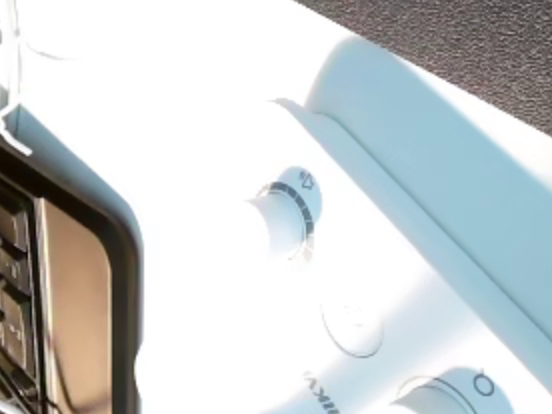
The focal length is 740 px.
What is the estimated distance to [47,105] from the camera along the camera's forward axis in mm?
249

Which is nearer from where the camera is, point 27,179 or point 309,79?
point 309,79

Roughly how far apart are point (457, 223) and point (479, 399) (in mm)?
27

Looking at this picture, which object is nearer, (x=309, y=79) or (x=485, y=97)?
(x=485, y=97)

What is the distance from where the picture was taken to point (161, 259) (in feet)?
0.683

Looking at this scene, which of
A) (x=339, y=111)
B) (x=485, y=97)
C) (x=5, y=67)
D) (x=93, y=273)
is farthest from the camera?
(x=5, y=67)

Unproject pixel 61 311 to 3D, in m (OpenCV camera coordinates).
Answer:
(-0.072, 0.035, 0.243)

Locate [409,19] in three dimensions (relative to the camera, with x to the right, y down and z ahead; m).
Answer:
(0.020, -0.029, 0.121)

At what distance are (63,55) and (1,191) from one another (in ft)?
0.172

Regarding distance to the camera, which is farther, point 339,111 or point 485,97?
point 339,111

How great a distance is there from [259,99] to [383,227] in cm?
4.8

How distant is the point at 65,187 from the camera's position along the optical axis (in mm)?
235

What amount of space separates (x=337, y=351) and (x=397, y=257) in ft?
0.086

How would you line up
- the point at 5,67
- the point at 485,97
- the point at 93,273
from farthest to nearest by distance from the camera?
the point at 5,67 → the point at 93,273 → the point at 485,97

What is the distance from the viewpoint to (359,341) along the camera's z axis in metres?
0.134

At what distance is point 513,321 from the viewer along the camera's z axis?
0.373 feet

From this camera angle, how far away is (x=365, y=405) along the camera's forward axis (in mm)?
137

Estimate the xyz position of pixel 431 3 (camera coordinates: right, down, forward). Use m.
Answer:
(0.023, -0.031, 0.117)

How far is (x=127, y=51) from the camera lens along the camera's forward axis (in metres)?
0.198

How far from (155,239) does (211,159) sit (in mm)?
43

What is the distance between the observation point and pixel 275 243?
135 mm

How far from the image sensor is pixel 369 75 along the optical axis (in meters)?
0.132
